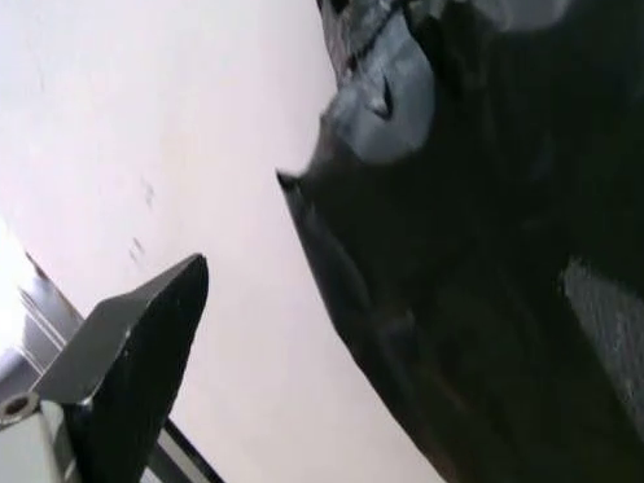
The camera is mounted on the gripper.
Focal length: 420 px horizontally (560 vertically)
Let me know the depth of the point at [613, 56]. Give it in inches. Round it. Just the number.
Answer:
7
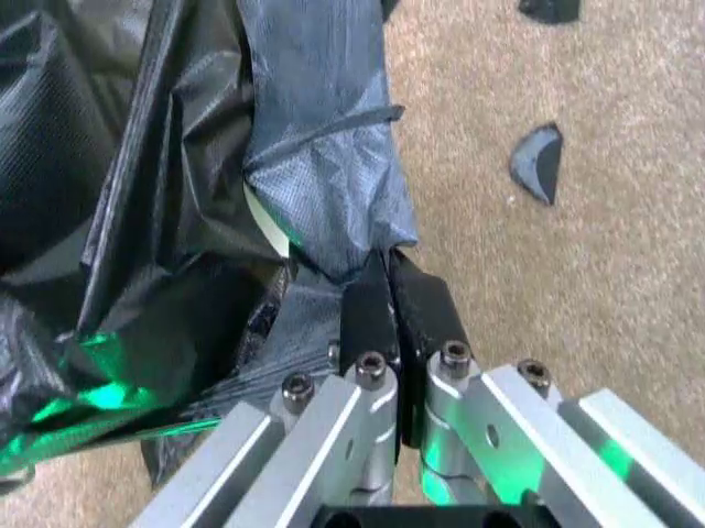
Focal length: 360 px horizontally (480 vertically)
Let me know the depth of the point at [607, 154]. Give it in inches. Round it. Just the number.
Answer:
13
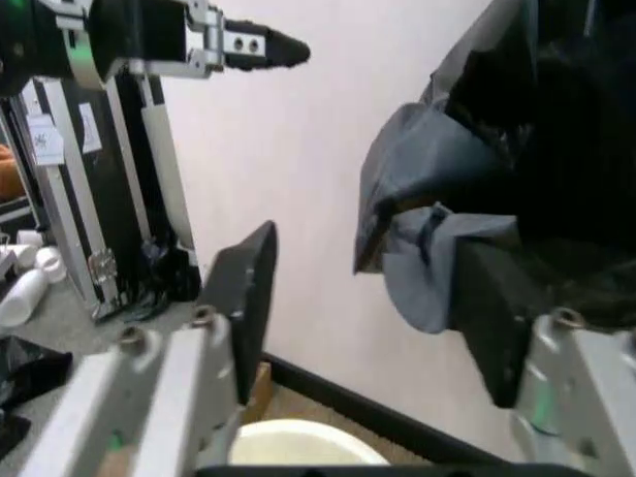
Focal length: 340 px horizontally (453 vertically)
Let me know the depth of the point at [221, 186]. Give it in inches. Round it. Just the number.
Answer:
28
